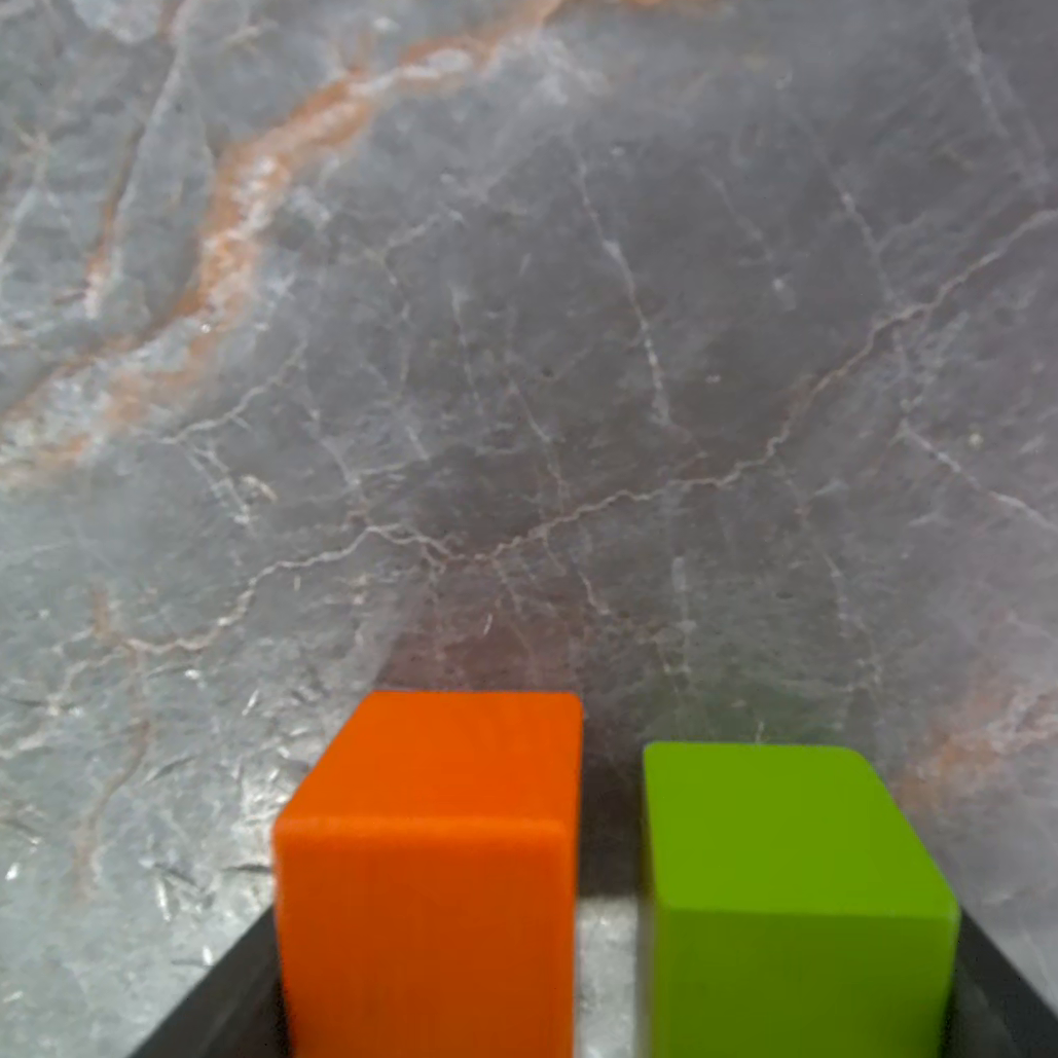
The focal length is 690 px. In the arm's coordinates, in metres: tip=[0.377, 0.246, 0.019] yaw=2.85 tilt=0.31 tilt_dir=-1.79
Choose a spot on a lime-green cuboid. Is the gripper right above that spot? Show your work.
Lime-green cuboid: pixel (806, 912)
Spot straight below the gripper: (627, 928)
Gap right in the image ≈ 0.016 m
Gap up in the image ≈ 0.021 m
Image right, in the arm's axes = (cos(yaw), sin(yaw)) = (cos(2.85), sin(2.85)) = (-0.958, 0.287)
Image up, in the arm's axes = (-sin(yaw), cos(yaw)) = (-0.287, -0.958)
Move = gap right × image right + gap up × image up = 0.016 × (-0.958, 0.287) + 0.021 × (-0.287, -0.958) = (-0.021, -0.016) m
New position = tip + move = (0.377, 0.246) + (-0.021, -0.016) = (0.356, 0.230) m
Length of the move = √((-0.021)² + (-0.016)²) = 0.026 m
Lined up (within 0.02 m)? 0.026 ≥ 0.02, so no
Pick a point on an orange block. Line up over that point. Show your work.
Orange block: pixel (430, 817)
Spot straight below the gripper: (627, 928)
Gap right in the image ≈ -0.020 m
Gap up in the image ≈ 0.028 m
Image right, in the arm's axes = (cos(yaw), sin(yaw)) = (cos(2.85), sin(2.85)) = (-0.958, 0.287)
Image up, in the arm's axes = (-sin(yaw), cos(yaw)) = (-0.287, -0.958)
Move = gap right × image right + gap up × image up = -0.020 × (-0.958, 0.287) + 0.028 × (-0.287, -0.958) = (0.011, -0.033) m
New position = tip + move = (0.377, 0.246) + (0.011, -0.033) = (0.388, 0.213) m
Length of the move = √(0.011² + (-0.033)²) = 0.035 m
Lined up before moving (within 0.02 m)? 0.035 ≥ 0.02, so no
